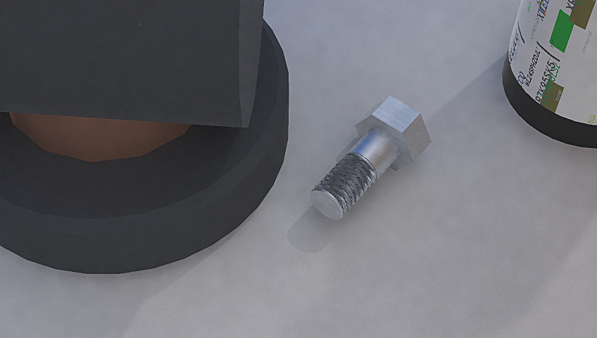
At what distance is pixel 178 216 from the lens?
0.343 m

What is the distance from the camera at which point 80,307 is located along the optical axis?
35.6 centimetres

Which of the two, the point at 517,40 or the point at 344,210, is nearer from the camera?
the point at 344,210

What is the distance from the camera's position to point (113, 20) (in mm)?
283

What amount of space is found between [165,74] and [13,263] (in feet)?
0.386

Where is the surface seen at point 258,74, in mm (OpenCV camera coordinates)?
(-15, -37, 379)

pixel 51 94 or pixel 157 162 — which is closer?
pixel 51 94

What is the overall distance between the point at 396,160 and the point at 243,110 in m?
0.093

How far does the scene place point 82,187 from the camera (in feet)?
1.133

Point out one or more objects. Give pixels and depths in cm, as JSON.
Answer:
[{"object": "bolt", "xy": [376, 151], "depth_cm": 37.7}]

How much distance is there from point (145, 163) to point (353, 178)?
0.257 ft

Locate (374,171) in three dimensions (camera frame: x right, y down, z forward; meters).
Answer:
(0.029, 0.001, 0.375)

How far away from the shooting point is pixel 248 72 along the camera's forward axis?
1.078 ft

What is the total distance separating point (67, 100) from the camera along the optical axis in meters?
0.310

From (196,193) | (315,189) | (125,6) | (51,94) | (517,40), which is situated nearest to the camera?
(125,6)

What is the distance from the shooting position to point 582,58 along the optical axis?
14.47 inches

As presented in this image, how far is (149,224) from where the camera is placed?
1.117 feet

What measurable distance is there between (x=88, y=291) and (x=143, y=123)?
0.068 metres
